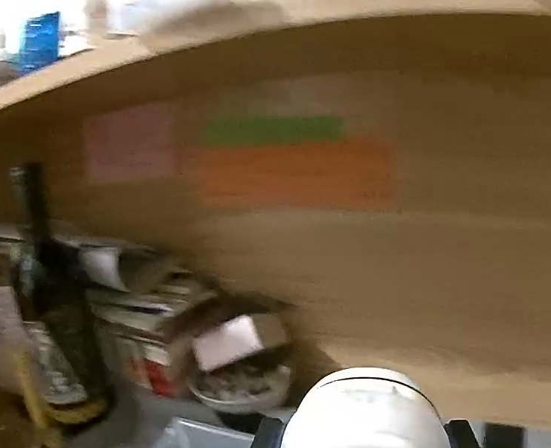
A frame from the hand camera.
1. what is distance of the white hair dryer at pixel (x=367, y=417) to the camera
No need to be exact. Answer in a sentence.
Seen from the camera, the white hair dryer at pixel (x=367, y=417) lies at a depth of 4 inches.
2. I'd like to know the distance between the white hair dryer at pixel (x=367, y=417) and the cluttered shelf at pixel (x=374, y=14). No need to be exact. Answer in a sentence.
As the crow flies, the white hair dryer at pixel (x=367, y=417) to the cluttered shelf at pixel (x=374, y=14) is 6 inches.
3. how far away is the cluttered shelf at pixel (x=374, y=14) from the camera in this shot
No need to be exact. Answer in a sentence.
By my estimate, the cluttered shelf at pixel (x=374, y=14) is 7 inches from the camera.
